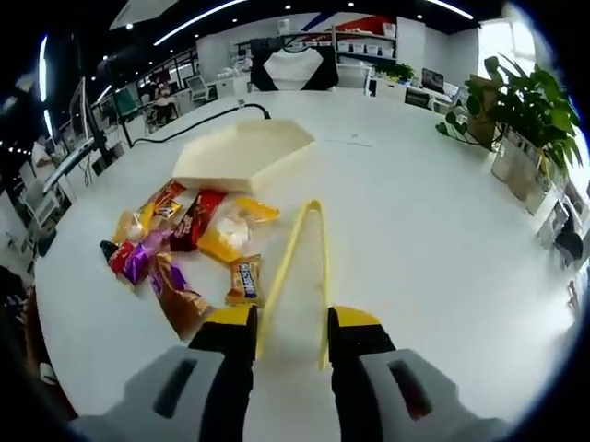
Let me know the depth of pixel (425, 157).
10.8 inches

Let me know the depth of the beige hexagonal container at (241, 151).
11.6 inches

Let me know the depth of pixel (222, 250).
6.2 inches

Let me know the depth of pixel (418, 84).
68.7 inches

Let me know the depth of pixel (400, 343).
3.9 inches

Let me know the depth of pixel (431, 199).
7.8 inches

